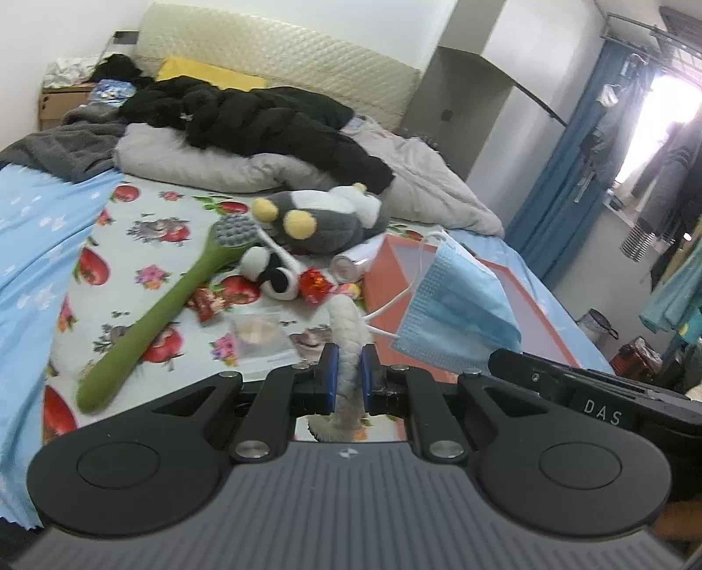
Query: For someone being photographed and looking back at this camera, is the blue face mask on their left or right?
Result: Left.
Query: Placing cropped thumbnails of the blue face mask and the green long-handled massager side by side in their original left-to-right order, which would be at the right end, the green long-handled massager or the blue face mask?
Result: The blue face mask.
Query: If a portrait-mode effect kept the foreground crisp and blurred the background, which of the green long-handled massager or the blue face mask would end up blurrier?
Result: The green long-handled massager.
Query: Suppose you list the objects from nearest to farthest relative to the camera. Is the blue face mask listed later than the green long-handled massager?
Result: No.
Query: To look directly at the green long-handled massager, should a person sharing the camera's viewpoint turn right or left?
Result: Left.
